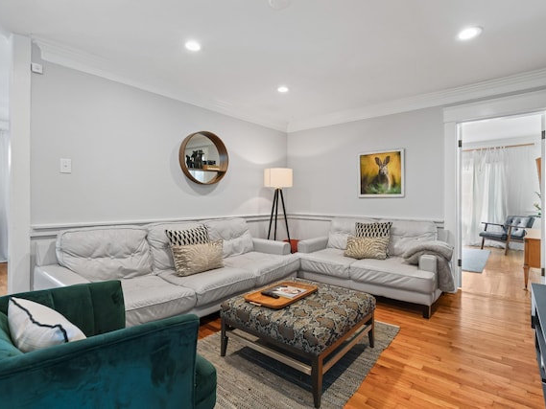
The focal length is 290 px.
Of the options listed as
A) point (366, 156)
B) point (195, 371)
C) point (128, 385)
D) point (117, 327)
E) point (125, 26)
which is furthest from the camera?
point (366, 156)

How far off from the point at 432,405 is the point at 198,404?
1.33 meters

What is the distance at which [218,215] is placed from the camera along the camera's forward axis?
12.8 feet

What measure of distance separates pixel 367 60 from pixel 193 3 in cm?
155

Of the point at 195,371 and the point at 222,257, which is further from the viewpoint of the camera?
the point at 222,257

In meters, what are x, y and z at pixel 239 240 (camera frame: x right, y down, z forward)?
(-0.42, 0.46, 3.70)

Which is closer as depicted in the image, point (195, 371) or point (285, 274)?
point (195, 371)

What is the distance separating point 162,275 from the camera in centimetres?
279

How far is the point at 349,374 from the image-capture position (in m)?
1.90

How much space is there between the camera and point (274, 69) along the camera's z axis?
2870 millimetres

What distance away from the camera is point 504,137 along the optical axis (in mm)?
6007

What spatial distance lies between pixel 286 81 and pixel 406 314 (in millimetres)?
2748

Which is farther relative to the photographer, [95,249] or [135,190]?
[135,190]

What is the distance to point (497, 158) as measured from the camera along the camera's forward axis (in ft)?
20.2

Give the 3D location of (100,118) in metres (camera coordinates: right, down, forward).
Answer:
(-1.63, -0.82, 2.83)

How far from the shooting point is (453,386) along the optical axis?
175cm

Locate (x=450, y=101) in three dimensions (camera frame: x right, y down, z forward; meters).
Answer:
(2.09, -1.22, 3.32)

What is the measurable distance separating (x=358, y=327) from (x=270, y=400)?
737 millimetres

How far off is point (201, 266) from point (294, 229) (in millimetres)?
2357

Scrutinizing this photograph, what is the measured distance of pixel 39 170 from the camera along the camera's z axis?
8.22 ft

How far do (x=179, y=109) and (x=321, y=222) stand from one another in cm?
256

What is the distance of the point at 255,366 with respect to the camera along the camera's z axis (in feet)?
6.59

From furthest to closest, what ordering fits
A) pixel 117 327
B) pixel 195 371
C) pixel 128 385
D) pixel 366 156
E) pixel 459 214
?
1. pixel 366 156
2. pixel 459 214
3. pixel 117 327
4. pixel 195 371
5. pixel 128 385
